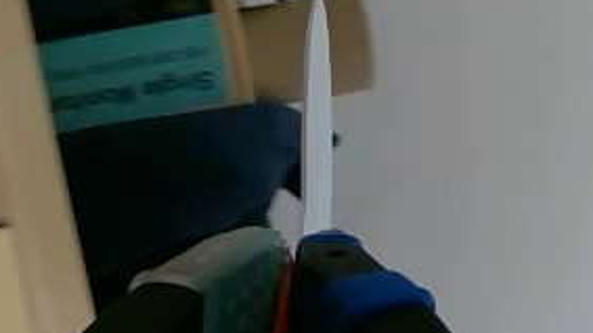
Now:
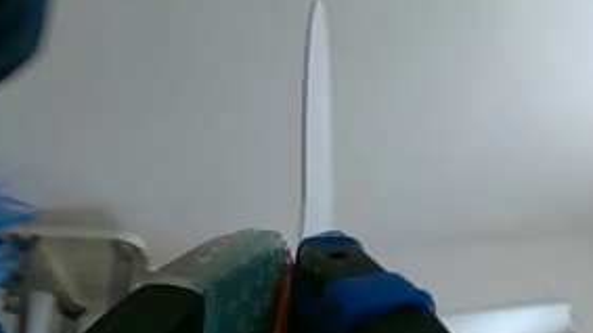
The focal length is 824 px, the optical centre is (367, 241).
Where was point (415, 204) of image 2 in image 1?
out of view
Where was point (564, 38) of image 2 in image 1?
out of view
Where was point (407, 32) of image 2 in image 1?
[586, 259]
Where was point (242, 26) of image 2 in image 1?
[428, 268]
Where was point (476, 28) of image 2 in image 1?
out of view
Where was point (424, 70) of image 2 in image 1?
out of view
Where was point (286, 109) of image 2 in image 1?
out of view
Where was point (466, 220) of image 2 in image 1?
out of view
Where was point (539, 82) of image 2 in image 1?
out of view
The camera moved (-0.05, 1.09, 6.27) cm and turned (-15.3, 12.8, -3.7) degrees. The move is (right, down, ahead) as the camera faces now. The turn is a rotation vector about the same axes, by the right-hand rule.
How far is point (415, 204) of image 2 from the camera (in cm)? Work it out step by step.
Match in image 1: out of view, so can't triangulate
Estimated depth ~ 212.5 cm
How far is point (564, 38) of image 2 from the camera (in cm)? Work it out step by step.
Match in image 1: out of view, so can't triangulate
Estimated depth ~ 150.3 cm
